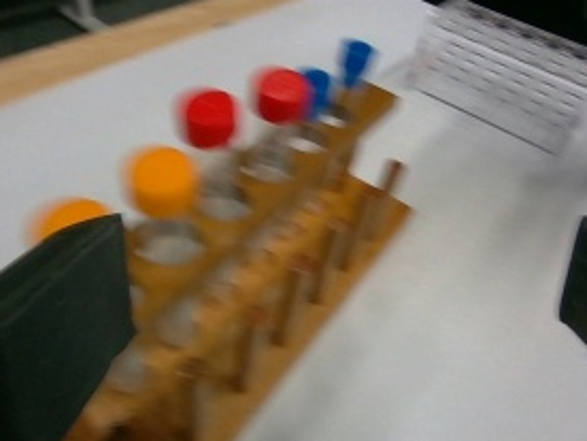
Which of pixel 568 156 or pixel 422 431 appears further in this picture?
pixel 568 156

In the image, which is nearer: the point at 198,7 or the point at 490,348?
the point at 490,348

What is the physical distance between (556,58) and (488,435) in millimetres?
317

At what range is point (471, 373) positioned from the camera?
0.800 ft

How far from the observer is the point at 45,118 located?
34.9 cm

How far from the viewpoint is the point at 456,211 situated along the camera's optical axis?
1.093 feet

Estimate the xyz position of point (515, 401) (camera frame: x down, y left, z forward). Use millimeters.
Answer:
(94, -115, 236)

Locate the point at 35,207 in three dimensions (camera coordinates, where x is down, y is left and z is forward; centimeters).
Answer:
(-0.8, 15.9, 28.6)

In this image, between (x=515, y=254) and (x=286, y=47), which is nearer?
(x=515, y=254)

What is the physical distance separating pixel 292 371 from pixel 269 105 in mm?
135

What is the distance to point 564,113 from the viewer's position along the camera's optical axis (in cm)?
37.1

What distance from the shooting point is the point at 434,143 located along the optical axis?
1.283ft

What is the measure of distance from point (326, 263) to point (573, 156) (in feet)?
1.014

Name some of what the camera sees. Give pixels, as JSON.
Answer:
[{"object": "rack", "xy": [277, 282]}, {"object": "end orange tube", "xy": [69, 218]}]

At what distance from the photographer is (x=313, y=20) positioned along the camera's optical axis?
53.9cm

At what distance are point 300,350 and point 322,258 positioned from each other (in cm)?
4.7

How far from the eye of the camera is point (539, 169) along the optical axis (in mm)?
385

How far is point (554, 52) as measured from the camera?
15.40 inches
